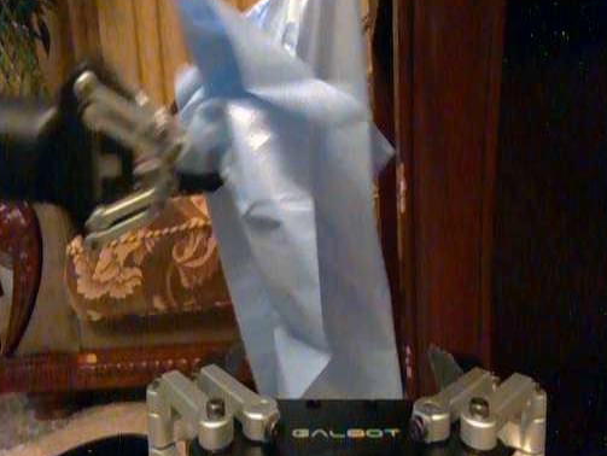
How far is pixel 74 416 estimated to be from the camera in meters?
1.212

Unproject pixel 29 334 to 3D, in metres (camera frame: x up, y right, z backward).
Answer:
(-0.235, -0.803, -1.165)

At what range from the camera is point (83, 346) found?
1158 millimetres

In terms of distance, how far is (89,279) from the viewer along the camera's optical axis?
1041mm

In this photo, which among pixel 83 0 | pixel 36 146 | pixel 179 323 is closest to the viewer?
pixel 36 146

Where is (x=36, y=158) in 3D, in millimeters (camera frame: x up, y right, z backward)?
(29, -148, -220)

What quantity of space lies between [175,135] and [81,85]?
2.20 inches

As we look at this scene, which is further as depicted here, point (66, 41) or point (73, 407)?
point (66, 41)

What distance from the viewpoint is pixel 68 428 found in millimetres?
1161

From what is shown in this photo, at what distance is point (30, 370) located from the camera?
1.175 metres

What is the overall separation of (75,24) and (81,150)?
2.912 meters

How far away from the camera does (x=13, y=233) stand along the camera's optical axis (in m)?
1.119

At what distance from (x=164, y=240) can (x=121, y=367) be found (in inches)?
13.82

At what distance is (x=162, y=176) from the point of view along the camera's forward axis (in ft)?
0.846

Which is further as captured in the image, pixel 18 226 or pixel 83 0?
pixel 83 0

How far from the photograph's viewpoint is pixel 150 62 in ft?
8.581

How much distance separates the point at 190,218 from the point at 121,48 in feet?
6.636

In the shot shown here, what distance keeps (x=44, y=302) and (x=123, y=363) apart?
26.3 cm

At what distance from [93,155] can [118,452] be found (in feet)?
1.622

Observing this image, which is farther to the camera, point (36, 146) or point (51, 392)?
point (51, 392)

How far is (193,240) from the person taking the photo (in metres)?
1.011

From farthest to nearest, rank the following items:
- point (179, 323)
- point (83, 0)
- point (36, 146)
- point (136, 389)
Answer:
point (83, 0) → point (136, 389) → point (179, 323) → point (36, 146)

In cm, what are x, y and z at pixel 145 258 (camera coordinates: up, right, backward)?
(-6.0, -40.9, -102.6)
